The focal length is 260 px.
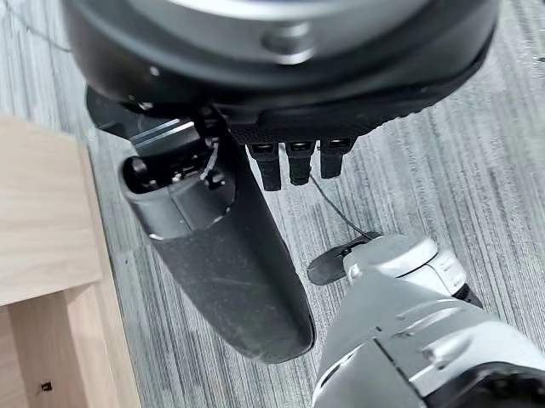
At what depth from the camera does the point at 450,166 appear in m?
0.540

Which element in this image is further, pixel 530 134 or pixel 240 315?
pixel 530 134

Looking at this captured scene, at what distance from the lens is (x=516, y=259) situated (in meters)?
0.510

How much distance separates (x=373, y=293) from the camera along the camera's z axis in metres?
0.233

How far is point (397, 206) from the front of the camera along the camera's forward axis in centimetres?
56.2

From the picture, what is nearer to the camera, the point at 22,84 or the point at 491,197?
the point at 491,197

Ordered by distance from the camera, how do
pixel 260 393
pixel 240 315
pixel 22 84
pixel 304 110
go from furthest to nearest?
pixel 22 84, pixel 260 393, pixel 240 315, pixel 304 110

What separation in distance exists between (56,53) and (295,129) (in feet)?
3.775

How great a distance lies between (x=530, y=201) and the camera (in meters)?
0.506

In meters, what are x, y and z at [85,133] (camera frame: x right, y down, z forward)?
(-0.566, -0.244, 0.786)

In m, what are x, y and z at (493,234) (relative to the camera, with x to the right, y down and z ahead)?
(0.451, 0.043, 0.520)

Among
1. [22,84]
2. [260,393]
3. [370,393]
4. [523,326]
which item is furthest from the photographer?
[22,84]

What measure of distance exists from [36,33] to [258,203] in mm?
1265

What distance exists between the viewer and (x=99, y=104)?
6.0cm

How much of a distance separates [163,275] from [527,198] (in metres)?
0.861

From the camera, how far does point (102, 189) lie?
2.514 ft

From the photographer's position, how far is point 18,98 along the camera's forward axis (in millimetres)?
872

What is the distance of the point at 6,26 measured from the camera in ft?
2.933

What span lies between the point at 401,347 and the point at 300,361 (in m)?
0.562

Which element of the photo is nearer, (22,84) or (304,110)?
(304,110)

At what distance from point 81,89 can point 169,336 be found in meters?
0.790

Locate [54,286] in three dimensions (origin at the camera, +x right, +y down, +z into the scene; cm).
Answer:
(-50.9, 17.4, 60.4)

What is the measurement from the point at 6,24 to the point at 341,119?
1447 mm
